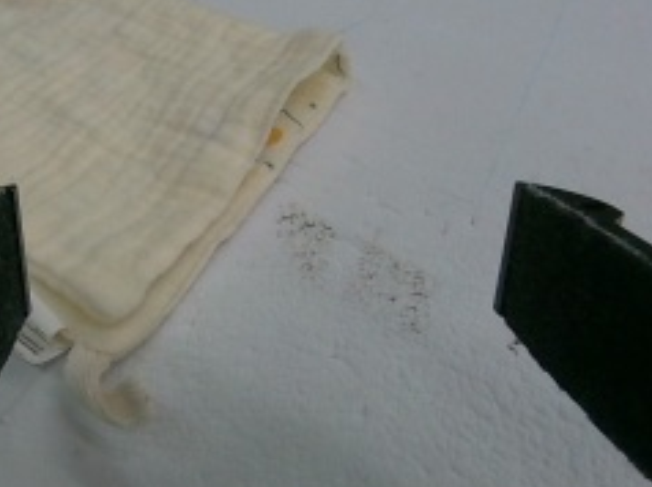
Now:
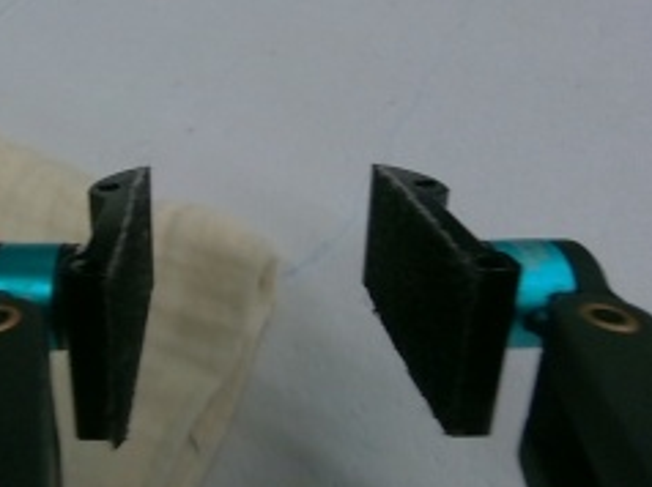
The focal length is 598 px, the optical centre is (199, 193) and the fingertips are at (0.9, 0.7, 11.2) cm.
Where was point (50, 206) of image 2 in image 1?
[225, 30]
